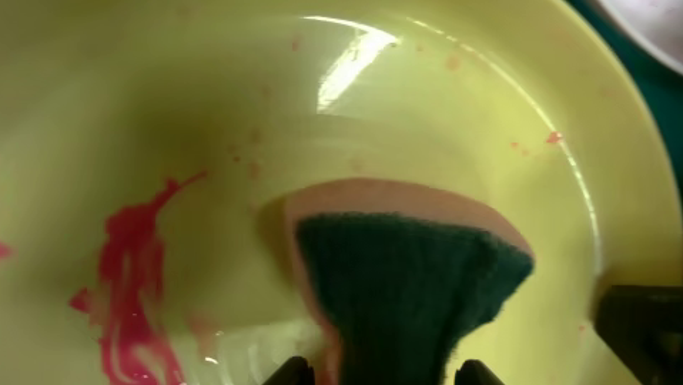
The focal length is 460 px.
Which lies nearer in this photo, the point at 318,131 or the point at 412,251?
the point at 412,251

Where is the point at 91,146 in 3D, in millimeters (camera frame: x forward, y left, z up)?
(102, 52, 9)

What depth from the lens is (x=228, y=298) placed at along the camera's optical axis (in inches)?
4.45

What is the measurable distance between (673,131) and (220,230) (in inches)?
5.11

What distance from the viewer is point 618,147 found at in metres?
0.112

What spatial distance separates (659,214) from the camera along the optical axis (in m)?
0.113

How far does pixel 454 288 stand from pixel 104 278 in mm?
77

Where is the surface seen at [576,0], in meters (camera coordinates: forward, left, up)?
(0.114, -0.059, 0.048)

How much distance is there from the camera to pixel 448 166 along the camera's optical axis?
0.116m

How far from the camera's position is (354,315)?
87 mm

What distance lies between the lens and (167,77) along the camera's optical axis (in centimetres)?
10.2

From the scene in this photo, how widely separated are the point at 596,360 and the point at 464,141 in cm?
7.9

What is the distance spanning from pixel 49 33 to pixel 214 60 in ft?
0.097

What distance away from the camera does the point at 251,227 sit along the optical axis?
0.111 meters

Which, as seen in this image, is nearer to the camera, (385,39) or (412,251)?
(412,251)

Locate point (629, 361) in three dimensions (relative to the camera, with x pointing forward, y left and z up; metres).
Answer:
(0.120, -0.081, -0.047)

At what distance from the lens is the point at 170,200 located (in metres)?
0.107

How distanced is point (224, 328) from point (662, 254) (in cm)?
11.6

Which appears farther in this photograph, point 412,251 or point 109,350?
point 109,350

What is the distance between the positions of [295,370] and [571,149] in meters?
0.089

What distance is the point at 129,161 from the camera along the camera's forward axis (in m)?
0.104
